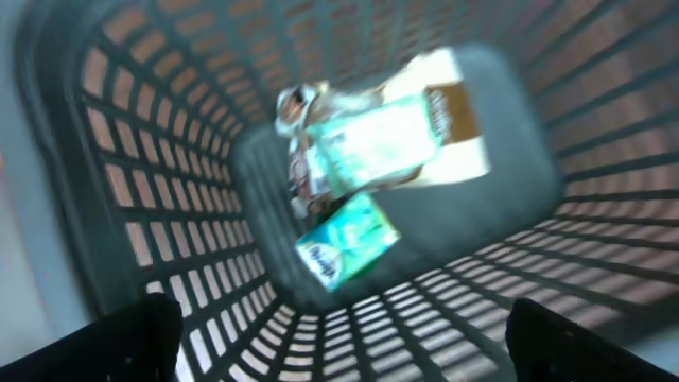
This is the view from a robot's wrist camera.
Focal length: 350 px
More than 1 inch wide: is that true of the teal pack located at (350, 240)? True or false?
true

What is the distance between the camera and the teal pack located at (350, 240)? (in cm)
28.5 centimetres

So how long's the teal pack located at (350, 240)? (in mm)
75 millimetres

